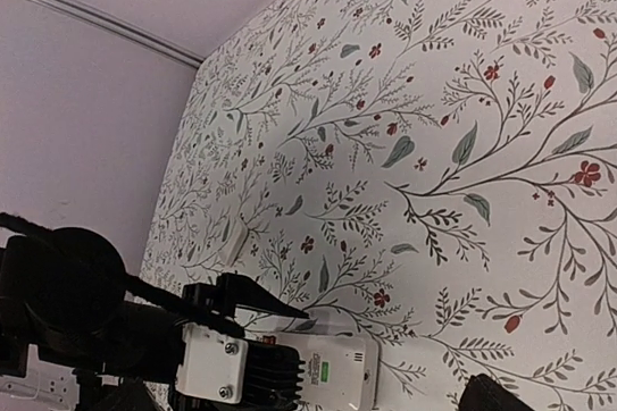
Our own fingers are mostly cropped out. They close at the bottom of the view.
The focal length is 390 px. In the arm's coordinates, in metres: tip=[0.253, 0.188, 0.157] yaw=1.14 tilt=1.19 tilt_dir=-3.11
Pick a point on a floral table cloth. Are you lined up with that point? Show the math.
Floral table cloth: pixel (427, 131)
Where the gripper would land, going straight down: (505, 390)
Error right in the image ≈ -0.012 m
Error up in the image ≈ 0.189 m
Image right, in the arm's axes = (cos(yaw), sin(yaw)) = (cos(1.14), sin(1.14)) = (0.418, 0.909)
Image up, in the arm's axes = (-sin(yaw), cos(yaw)) = (-0.909, 0.418)
Move = error right * image right + error up * image up = -0.012 * (0.418, 0.909) + 0.189 * (-0.909, 0.418) = (-0.177, 0.068) m
Goal = tip + move = (0.253, 0.188) + (-0.177, 0.068) = (0.076, 0.256) m
Distance to move = sqrt((-0.177)^2 + 0.068^2) = 0.190 m
Lined up (within 0.02 m)? 0.190 >= 0.02, so no
